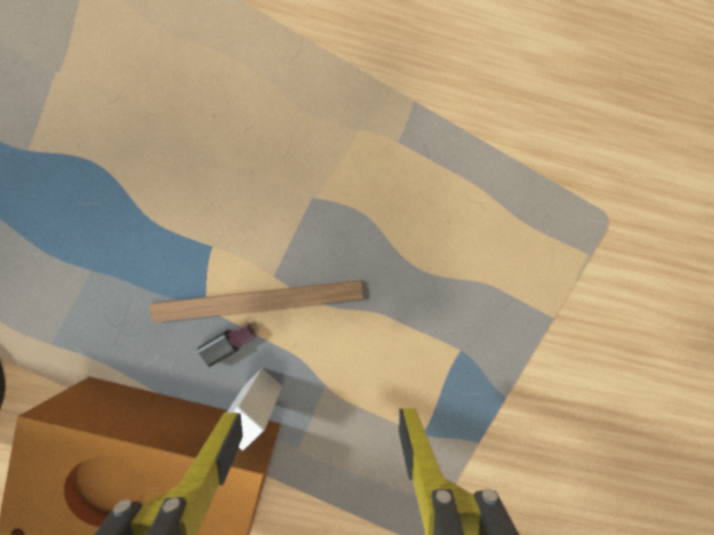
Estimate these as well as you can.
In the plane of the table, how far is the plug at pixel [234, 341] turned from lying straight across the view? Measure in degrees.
Approximately 30 degrees.

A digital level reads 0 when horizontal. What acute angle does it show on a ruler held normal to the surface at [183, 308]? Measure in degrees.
Approximately 90 degrees.

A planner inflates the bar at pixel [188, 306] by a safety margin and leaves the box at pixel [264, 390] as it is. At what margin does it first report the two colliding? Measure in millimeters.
Approximately 42 mm.

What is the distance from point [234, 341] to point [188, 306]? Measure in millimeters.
Approximately 39 mm.

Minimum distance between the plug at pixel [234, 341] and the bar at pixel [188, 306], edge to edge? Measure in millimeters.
Approximately 7 mm.

